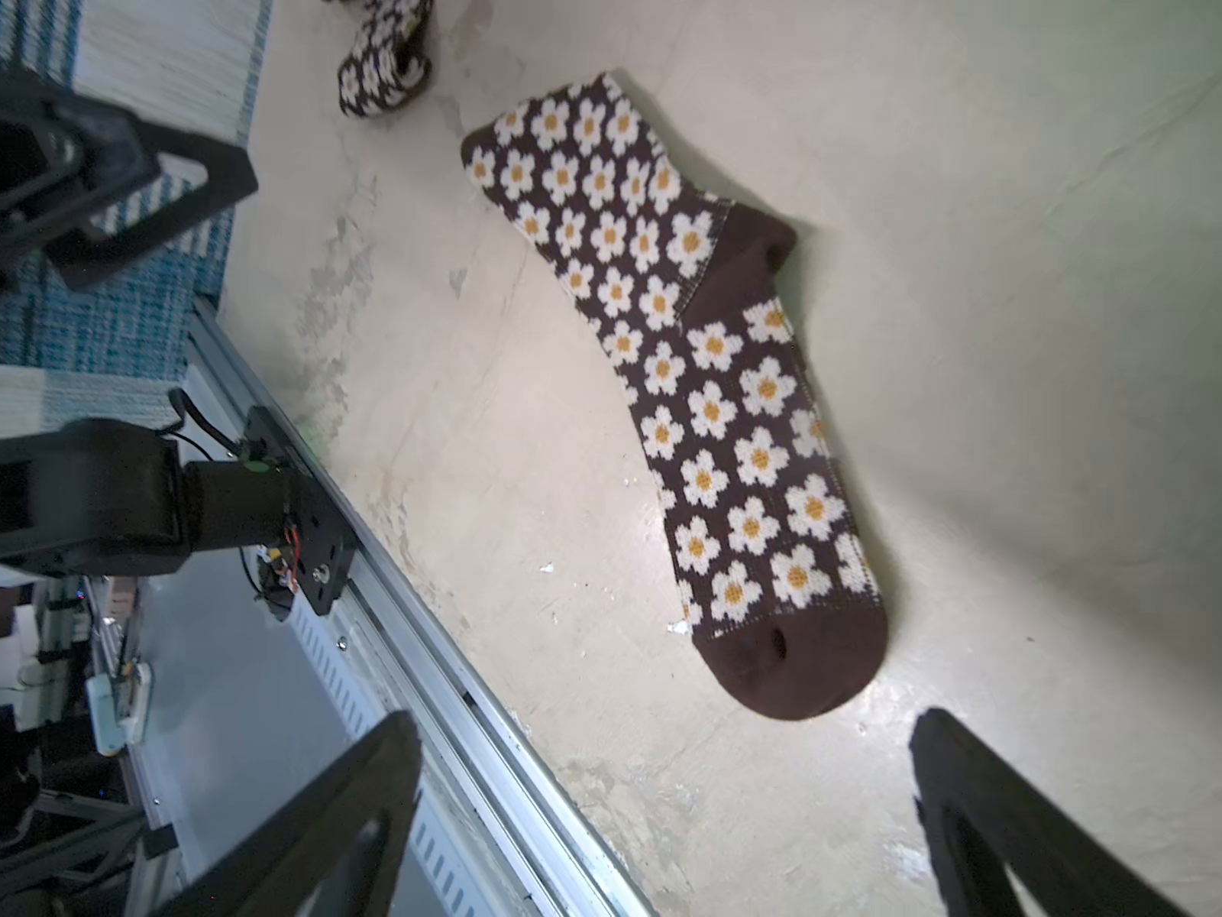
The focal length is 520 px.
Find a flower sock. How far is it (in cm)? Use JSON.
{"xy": [661, 256], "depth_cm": 21.8}
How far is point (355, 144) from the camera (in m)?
0.378
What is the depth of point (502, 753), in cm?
28.9
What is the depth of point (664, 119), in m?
0.226
